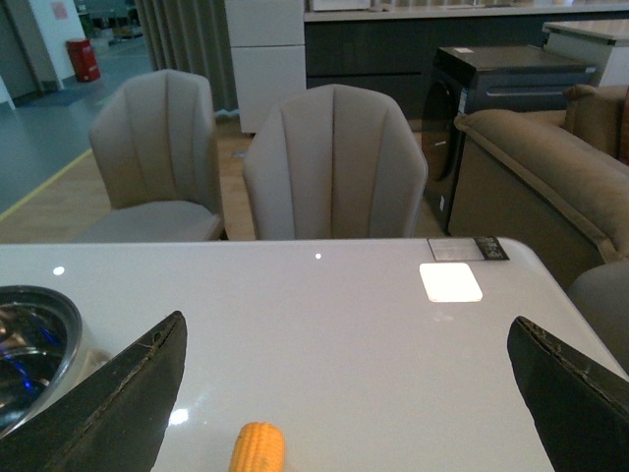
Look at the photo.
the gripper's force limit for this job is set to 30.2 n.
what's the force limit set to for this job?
it's set to 30.2 n.
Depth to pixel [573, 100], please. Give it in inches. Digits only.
59
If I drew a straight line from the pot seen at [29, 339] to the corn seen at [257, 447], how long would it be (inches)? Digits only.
12
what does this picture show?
it shows a white table with an orange corn-like item and a shiny dark pot on it, seen between two black gripper fingers, with chairs and a sofa around it.
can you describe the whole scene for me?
a gripper with two dark fingers hangs over a glossy white table that has a yellow-orange corn cob near the front and a dark, shiny pot on the left. two grey padded chairs sit on the far side of the table, with a brown sofa to the right. behind them are cabinets, a black appliance that looks like a washer, and an open floor area with a red bin.
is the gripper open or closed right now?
the gripper is open, with its two black fingers spread wide apart.
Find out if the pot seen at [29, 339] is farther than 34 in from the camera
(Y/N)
N
